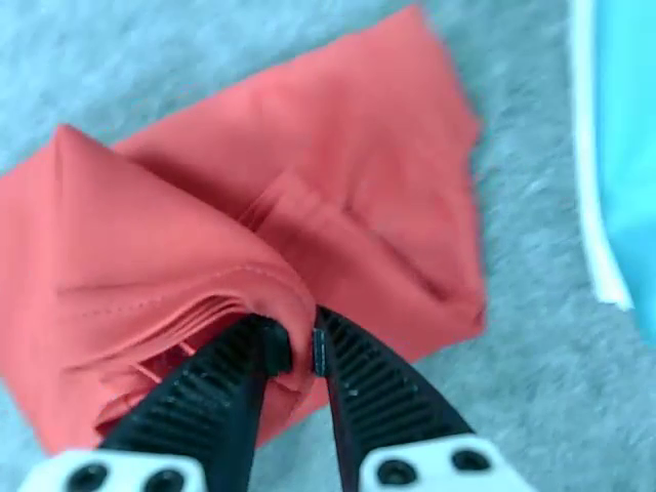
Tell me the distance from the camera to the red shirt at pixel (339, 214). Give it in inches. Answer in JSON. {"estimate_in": 6.8}
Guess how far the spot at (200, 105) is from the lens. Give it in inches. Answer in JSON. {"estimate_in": 6.6}
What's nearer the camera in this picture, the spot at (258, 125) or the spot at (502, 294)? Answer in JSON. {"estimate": "spot at (258, 125)"}
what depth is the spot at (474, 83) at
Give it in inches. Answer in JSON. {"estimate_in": 6.9}
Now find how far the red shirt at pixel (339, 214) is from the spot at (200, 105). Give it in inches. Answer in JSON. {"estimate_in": 2.5}
